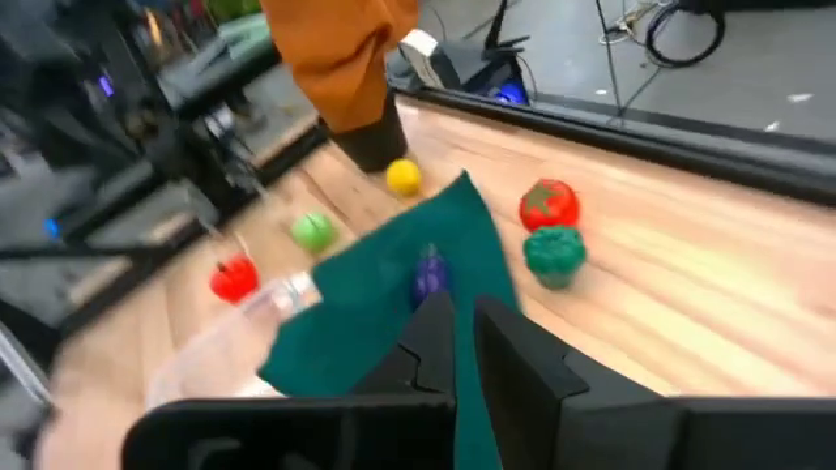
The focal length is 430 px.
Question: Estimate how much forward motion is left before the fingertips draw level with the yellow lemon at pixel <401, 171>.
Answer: 17.4 inches

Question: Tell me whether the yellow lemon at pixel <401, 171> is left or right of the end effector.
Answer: Left

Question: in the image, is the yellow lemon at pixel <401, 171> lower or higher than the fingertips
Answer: Higher

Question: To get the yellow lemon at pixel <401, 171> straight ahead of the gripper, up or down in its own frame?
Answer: Down

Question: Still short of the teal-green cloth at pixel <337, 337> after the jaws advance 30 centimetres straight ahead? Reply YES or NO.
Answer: NO

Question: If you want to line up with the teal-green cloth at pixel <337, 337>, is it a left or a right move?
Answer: Left

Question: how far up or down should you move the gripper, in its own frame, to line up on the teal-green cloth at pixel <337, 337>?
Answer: 5.0 inches down

